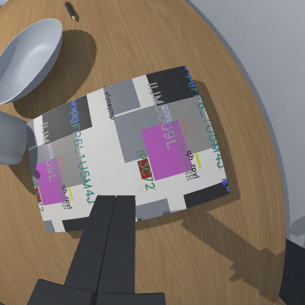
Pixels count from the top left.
Is the pen less than 800 millimetres from where the fingers end?
(1) Yes
(2) No
(1)
Figure out the distance from the fingertips to the bowl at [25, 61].
(1) 328 millimetres
(2) 667 millimetres
(3) 161 millimetres
(4) 1357 millimetres
(1)
